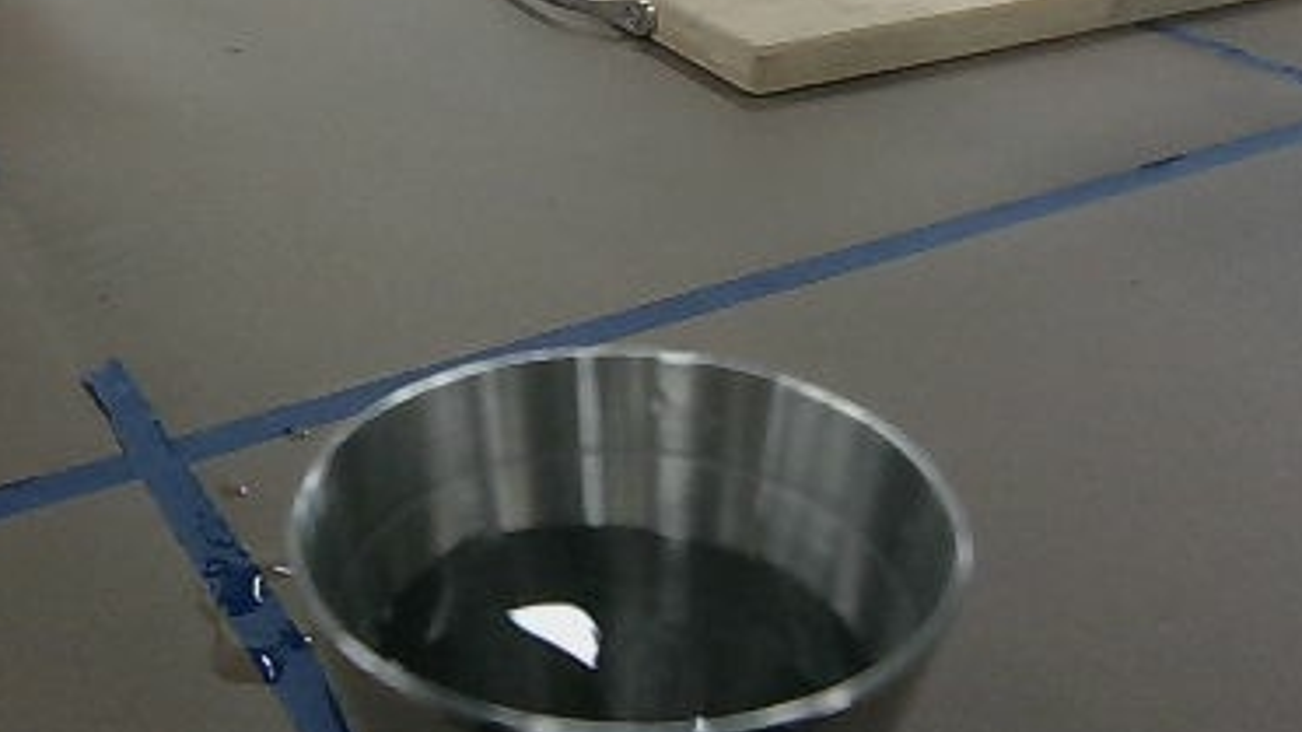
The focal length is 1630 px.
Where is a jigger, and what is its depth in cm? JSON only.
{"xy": [631, 590], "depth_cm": 20.1}
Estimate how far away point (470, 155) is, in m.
0.48
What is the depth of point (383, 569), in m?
0.19
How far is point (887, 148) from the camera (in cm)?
48.8
